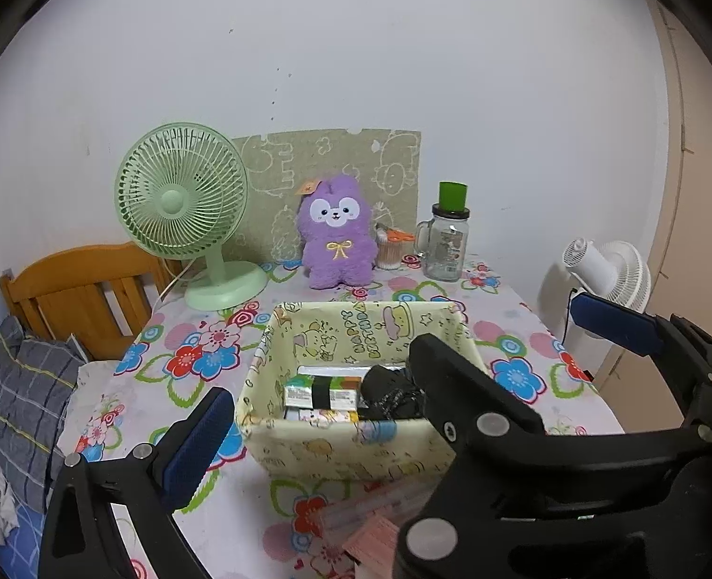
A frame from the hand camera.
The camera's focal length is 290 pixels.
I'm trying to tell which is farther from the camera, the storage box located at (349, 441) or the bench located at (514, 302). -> The bench, it's more distant.
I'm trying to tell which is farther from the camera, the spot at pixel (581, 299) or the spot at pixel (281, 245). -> The spot at pixel (281, 245), it's more distant.
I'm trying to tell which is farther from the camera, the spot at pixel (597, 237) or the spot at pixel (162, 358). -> The spot at pixel (597, 237), it's more distant.
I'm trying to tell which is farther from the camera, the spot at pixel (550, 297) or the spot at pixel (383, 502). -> The spot at pixel (550, 297), it's more distant.
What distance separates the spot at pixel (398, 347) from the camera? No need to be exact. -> I'd say 319 mm.
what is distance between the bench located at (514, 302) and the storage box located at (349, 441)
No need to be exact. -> I'd say 430 mm.
